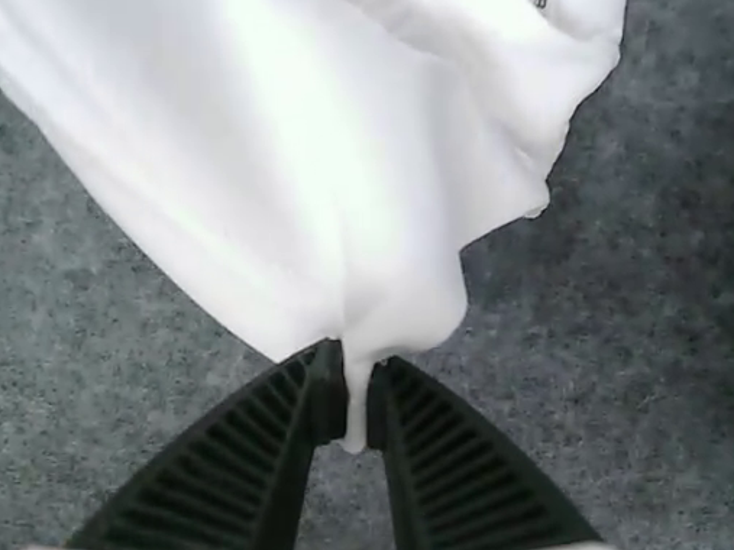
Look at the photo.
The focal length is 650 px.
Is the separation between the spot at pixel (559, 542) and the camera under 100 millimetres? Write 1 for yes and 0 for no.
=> 1
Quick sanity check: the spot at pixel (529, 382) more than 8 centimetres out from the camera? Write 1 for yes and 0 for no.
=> 1
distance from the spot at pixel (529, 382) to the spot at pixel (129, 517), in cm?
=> 13.2 centimetres
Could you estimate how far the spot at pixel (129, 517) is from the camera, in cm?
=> 8.4 centimetres
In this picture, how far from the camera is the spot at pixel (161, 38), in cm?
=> 13.9 centimetres
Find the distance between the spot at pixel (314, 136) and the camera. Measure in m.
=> 0.139 metres
